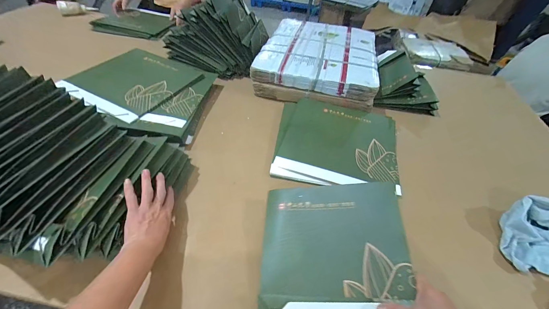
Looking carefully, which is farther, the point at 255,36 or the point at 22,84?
the point at 255,36

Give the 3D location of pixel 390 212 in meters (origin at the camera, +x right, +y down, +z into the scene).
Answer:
(0.224, 0.112, 0.461)

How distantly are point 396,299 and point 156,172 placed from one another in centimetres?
50.9

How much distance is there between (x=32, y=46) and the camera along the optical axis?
1.05 meters

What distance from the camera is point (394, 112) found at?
0.87 m

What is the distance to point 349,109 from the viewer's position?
820mm

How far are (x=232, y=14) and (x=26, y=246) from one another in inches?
33.72

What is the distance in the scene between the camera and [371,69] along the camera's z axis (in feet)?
2.71

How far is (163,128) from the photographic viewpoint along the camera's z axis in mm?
669

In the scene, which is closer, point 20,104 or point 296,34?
point 20,104

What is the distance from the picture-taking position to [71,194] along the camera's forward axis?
422 millimetres

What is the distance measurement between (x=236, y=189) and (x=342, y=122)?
406 mm

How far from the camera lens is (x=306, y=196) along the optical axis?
532 millimetres

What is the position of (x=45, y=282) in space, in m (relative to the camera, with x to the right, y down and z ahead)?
(-0.421, 0.235, 0.440)

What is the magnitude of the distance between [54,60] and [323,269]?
1475 millimetres

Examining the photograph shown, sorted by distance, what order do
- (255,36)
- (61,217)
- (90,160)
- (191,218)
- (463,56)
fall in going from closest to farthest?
(61,217), (90,160), (191,218), (255,36), (463,56)

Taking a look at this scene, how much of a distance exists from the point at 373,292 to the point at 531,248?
41.4cm

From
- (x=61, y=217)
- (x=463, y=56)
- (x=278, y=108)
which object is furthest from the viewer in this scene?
(x=463, y=56)

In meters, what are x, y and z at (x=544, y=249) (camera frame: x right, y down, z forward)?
(0.593, 0.208, 0.526)

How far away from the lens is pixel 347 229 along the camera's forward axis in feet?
1.52

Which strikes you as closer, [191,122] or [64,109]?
[64,109]

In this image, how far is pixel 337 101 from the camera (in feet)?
2.67

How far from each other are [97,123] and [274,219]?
0.41m
